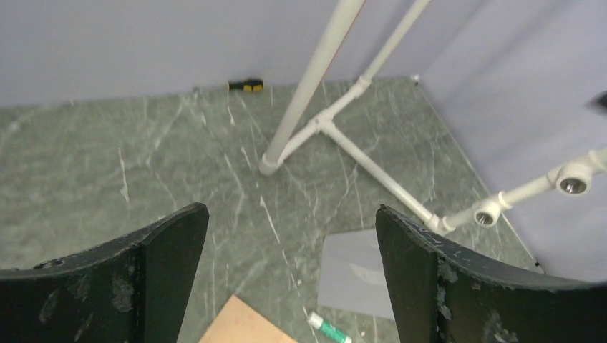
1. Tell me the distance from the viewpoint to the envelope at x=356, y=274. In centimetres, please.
58.7 cm
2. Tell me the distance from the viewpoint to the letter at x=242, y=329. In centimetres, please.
47.8 cm
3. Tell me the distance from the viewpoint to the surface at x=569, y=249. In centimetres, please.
73.7 cm
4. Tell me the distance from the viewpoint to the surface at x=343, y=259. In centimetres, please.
59.4 cm
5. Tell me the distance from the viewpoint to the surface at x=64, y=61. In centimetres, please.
50.8 cm
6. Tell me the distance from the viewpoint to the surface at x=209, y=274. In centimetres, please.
50.5 cm
